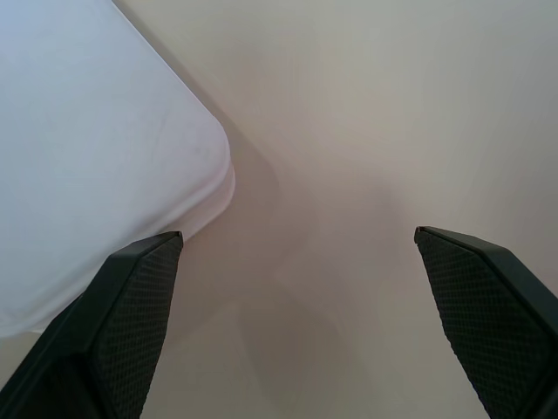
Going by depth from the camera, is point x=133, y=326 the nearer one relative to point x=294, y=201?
Yes.

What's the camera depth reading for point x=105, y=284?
About 0.065 meters.

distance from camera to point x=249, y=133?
About 0.133 meters.

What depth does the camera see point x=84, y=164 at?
About 0.099 meters.

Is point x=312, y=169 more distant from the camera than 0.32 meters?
No.

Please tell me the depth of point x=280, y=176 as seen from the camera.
About 0.129 meters.

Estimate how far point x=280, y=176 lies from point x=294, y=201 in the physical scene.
About 0.011 meters.

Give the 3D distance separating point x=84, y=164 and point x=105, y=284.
About 0.049 meters.

